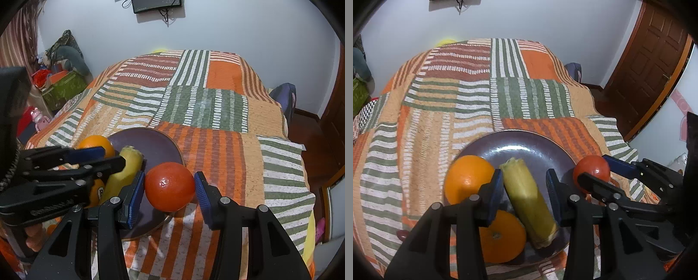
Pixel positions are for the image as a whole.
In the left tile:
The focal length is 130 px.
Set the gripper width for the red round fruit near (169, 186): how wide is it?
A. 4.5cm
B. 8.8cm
A
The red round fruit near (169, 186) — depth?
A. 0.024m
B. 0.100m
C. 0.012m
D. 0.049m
B
